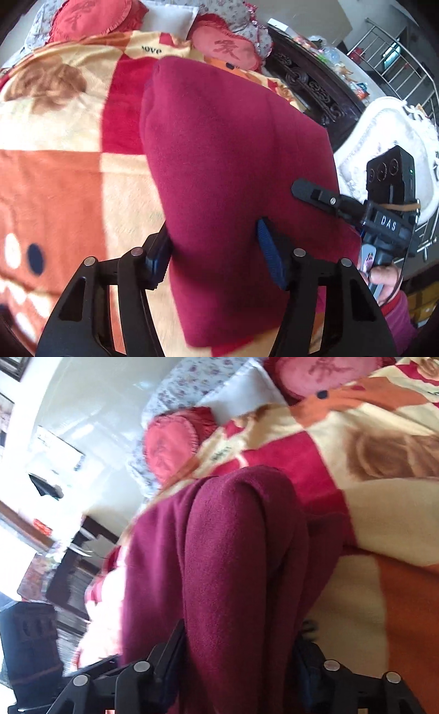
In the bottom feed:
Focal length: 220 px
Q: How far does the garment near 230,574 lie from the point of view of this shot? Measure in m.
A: 0.085 m.
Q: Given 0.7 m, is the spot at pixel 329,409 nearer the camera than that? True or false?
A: True.
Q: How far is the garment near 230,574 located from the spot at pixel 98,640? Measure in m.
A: 0.512 m.
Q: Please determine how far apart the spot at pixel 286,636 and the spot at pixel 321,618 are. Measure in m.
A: 0.063 m.
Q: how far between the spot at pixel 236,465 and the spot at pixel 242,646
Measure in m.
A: 0.352 m.
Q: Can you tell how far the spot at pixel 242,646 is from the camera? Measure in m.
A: 0.077 m.
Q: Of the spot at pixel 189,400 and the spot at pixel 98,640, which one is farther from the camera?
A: The spot at pixel 189,400.
